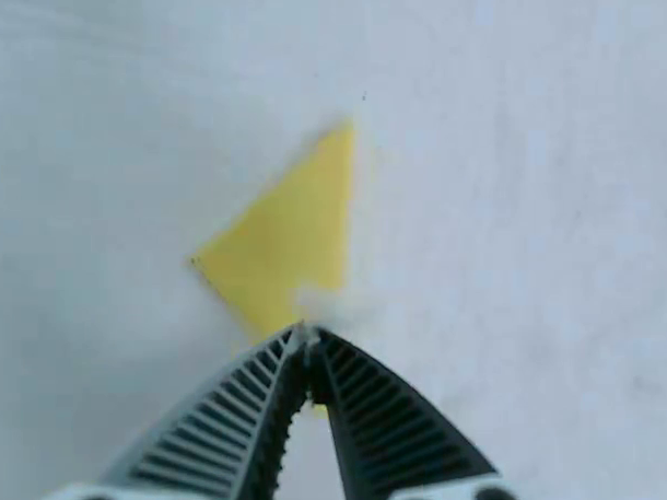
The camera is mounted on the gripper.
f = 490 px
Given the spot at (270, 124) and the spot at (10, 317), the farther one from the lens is the spot at (10, 317).
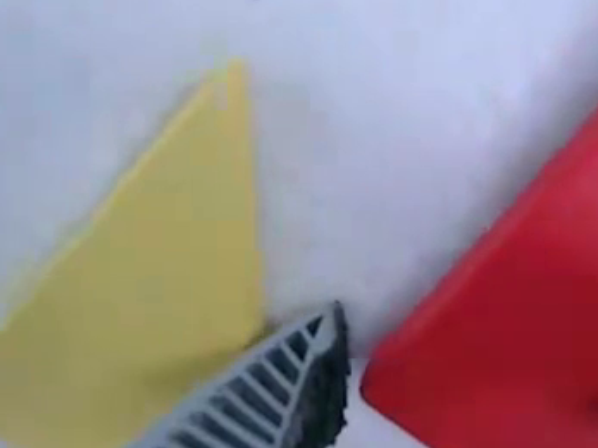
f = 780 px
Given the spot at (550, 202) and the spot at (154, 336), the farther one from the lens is the spot at (154, 336).
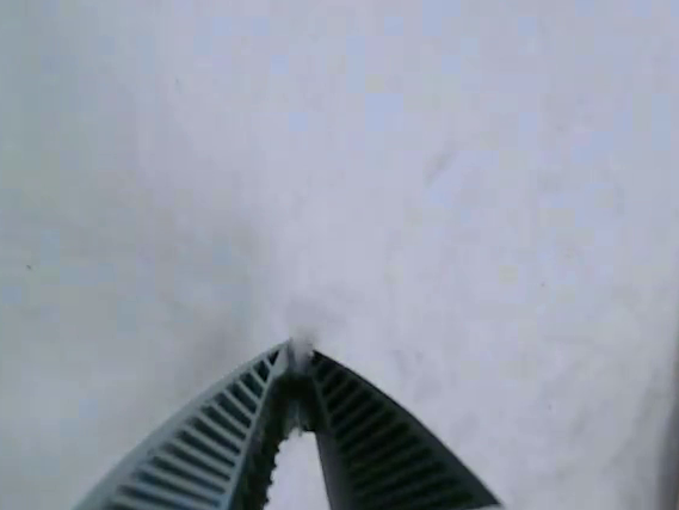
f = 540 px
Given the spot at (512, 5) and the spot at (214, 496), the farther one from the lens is the spot at (512, 5).
